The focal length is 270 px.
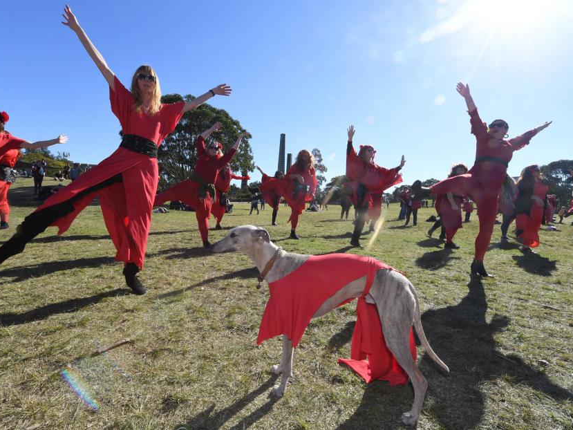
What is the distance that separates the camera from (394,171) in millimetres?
9275

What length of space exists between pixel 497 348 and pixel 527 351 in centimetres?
30

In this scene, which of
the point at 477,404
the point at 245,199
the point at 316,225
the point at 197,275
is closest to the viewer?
the point at 477,404

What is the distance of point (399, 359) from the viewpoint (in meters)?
2.39

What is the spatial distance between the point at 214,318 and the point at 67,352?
5.47 ft

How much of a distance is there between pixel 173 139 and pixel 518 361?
30.6 meters

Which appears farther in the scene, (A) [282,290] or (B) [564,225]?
(B) [564,225]

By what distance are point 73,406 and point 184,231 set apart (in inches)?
358

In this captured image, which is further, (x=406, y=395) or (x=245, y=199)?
(x=245, y=199)

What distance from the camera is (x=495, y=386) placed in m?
2.74

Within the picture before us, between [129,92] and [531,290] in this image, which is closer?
[129,92]

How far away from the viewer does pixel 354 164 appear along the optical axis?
8813mm

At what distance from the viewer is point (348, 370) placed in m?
2.88

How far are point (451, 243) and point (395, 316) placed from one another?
778cm

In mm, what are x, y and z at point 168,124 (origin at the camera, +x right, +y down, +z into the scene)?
(-1935, -1477, 4214)

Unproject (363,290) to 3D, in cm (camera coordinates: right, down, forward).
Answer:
(70, 69, 252)

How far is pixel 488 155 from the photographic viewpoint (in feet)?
19.1

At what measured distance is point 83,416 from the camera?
200cm

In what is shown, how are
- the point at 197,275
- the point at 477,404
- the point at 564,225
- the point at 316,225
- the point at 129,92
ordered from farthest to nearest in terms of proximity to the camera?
the point at 564,225
the point at 316,225
the point at 197,275
the point at 129,92
the point at 477,404

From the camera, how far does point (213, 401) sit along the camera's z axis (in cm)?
229

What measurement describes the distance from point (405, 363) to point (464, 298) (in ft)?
10.7

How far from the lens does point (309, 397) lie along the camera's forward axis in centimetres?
246

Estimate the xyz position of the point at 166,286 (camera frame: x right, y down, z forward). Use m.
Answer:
(-2.20, 1.30, 4.71)
